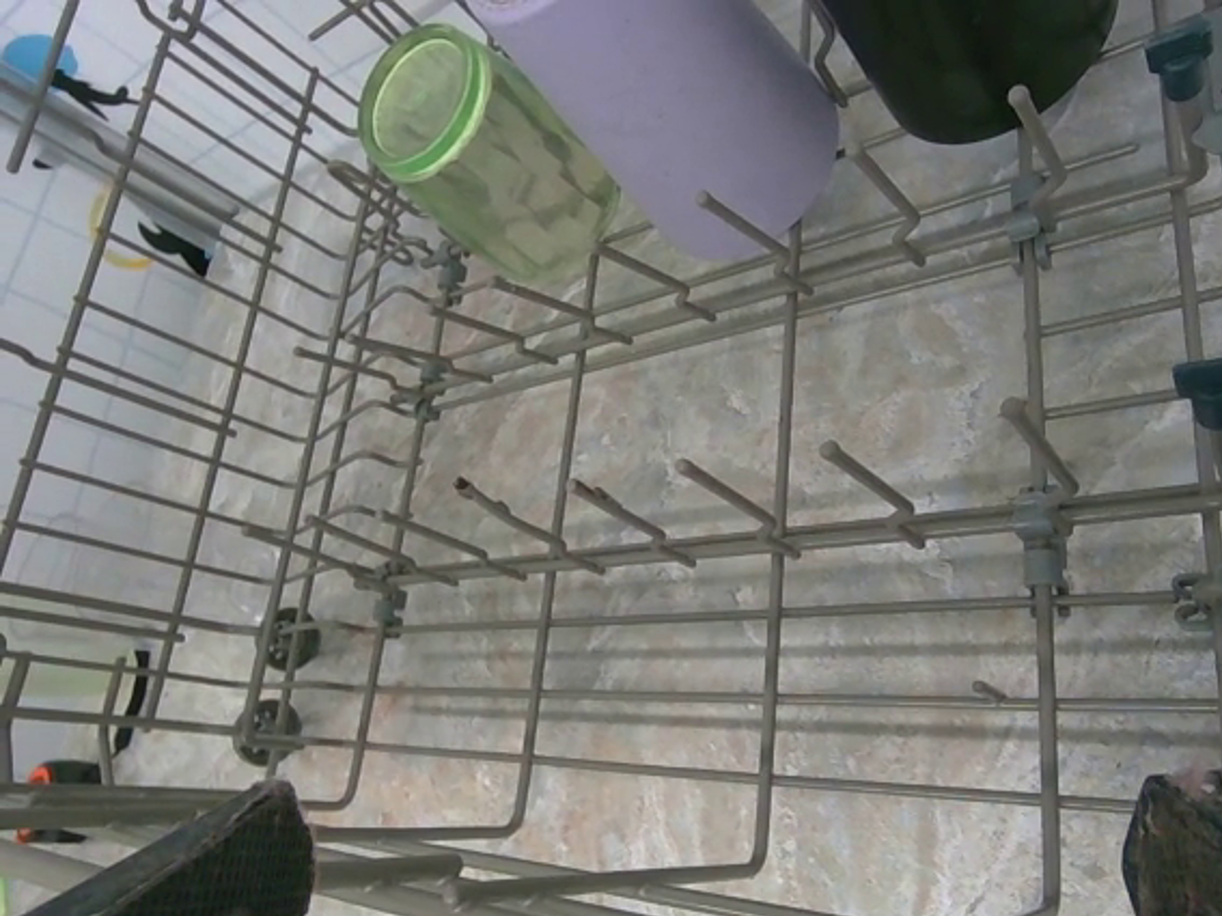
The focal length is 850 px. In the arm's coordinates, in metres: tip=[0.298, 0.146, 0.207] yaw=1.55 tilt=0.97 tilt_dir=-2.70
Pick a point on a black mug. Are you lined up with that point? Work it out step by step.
Black mug: at (940, 59)
Spot straight below the gripper: (1084, 842)
Gap right in the picture ≈ 0.012 m, after correcting for the viewing angle (in raw pixels, the point is left of the landing spot)
Gap up in the picture ≈ 0.222 m
Picture right, in the arm's axes = (cos(yaw), sin(yaw)) = (cos(1.55), sin(1.55)) = (0.021, 1.000)
Picture up, in the arm's axes = (-sin(yaw), cos(yaw)) = (-1.000, 0.021)
Move = gap right · picture right + gap up · picture up = 0.012 · (0.021, 1.000) + 0.222 · (-1.000, 0.021) = (-0.222, 0.017) m
New position = tip + move = (0.298, 0.146) + (-0.222, 0.017) = (0.076, 0.163) m
Length of the move = √((-0.222)² + 0.017²) = 0.223 m
Lined up (within 0.02 m)? 0.223 ≥ 0.02, so no
